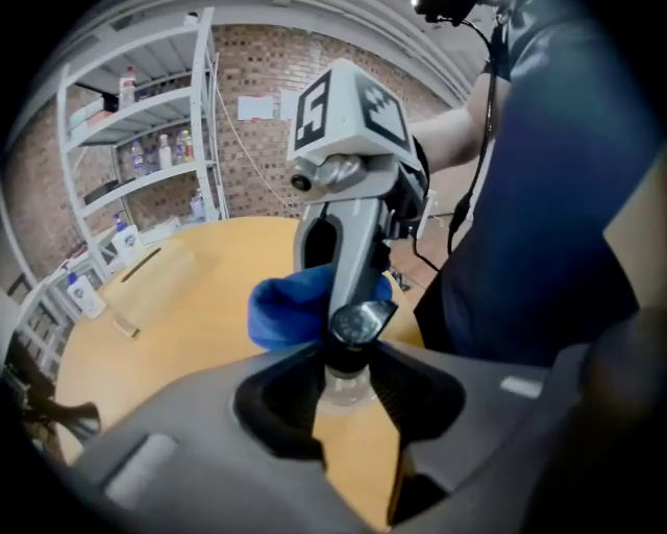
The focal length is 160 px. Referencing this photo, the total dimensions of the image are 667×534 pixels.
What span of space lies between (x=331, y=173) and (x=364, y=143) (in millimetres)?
34

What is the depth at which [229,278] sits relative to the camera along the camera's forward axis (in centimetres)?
31.7

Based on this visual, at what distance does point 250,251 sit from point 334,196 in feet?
1.25

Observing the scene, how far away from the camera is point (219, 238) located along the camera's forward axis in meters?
0.46

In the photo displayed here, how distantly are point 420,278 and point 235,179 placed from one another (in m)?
2.03

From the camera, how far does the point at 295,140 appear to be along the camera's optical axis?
117mm

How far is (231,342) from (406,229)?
29.6 centimetres

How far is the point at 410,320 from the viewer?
274 millimetres

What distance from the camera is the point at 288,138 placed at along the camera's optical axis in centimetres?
116.4

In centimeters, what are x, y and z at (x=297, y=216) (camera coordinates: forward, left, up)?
(166.1, 47.7, 52.4)

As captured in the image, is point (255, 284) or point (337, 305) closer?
point (337, 305)

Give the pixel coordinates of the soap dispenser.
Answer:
[341, 388]

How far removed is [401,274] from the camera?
1561mm

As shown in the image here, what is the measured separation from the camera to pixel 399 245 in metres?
2.04

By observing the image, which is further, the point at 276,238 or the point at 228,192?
the point at 228,192

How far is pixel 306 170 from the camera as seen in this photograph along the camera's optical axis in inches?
4.65

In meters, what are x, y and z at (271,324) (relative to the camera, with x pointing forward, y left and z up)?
(0.097, 0.047, -0.041)

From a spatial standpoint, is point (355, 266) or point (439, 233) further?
point (439, 233)
